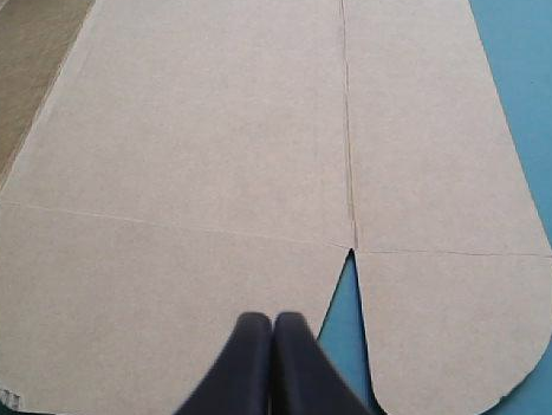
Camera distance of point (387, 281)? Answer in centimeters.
27.1 cm
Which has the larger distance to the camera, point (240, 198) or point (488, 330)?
point (240, 198)
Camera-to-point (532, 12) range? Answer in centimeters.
45.9 cm
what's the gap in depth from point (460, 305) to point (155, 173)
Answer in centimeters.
4.5 cm
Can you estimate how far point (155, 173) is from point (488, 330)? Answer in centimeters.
18.3 cm
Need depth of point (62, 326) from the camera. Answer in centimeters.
26.4 cm
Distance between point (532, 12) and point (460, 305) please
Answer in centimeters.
29.5 cm
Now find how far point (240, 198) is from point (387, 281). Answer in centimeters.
8.8 cm
